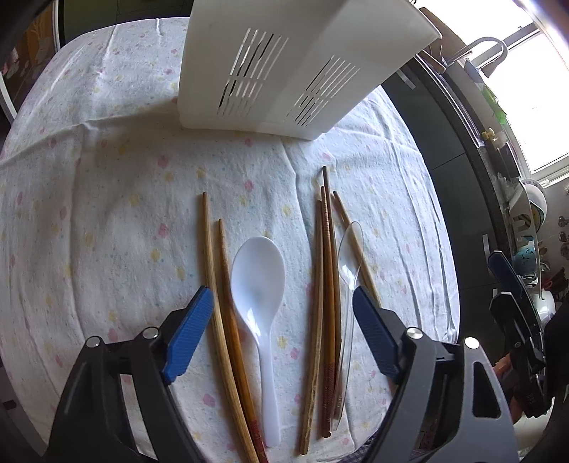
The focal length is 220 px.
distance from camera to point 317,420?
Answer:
approximately 0.132m
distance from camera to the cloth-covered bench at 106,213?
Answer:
approximately 0.109m
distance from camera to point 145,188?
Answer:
approximately 0.124m
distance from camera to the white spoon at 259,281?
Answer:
approximately 0.137m
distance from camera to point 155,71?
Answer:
approximately 0.145m
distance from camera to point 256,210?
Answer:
approximately 0.156m
